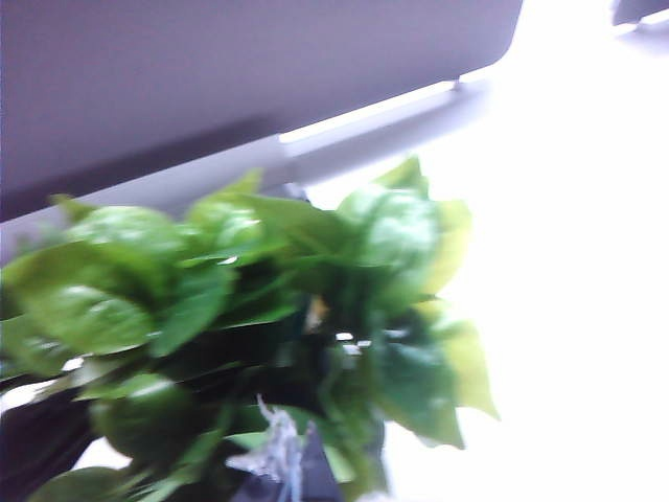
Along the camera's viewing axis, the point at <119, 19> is four hundred seventy-seven millimetres out.
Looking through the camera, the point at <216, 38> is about five hundred thirty-four millimetres away.
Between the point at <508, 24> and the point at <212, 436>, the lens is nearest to the point at <212, 436>.
